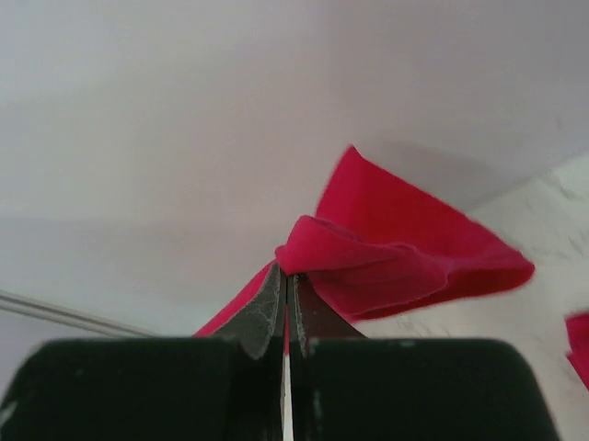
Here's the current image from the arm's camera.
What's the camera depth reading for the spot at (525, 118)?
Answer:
Roughly 434 millimetres.
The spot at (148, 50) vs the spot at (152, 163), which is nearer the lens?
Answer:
The spot at (148, 50), I think.
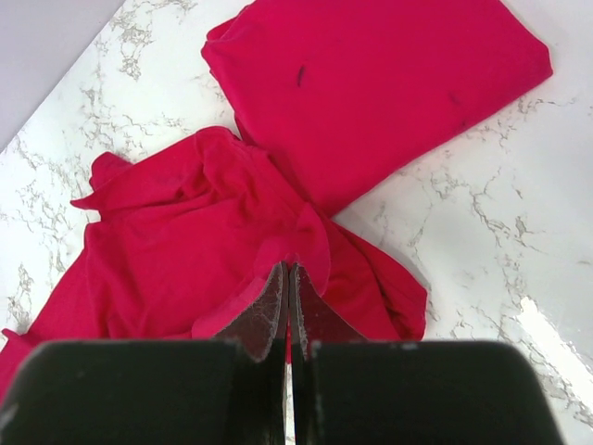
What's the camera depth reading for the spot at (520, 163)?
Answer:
Roughly 239 millimetres.
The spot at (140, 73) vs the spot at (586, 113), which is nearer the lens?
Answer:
The spot at (586, 113), I think.
